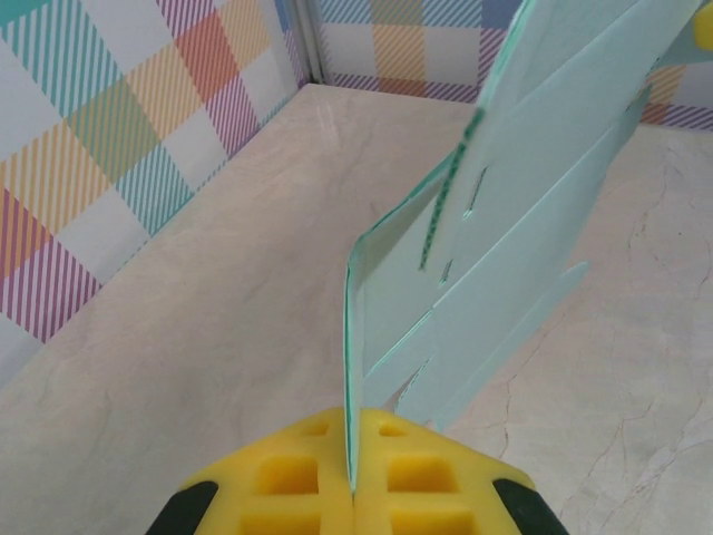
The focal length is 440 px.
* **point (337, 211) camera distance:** 53.6 centimeters
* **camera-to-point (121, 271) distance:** 53.0 centimeters
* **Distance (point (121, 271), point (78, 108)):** 18.7 centimeters
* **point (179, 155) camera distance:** 58.8 centimeters
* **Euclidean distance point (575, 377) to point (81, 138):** 53.9 centimeters
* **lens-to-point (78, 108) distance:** 45.8 centimeters
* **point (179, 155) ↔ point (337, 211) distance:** 23.5 centimeters
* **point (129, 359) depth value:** 44.4 centimeters
